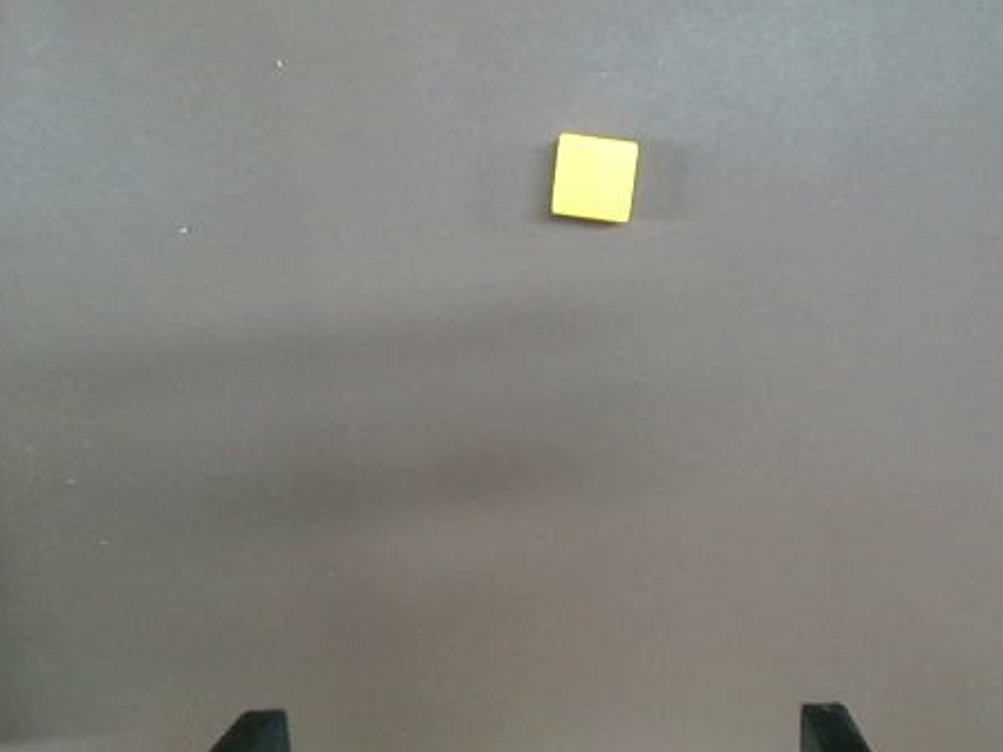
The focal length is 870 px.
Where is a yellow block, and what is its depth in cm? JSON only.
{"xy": [594, 175], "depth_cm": 55.9}
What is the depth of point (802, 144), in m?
0.583
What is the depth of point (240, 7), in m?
0.565
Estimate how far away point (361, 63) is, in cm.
57.3
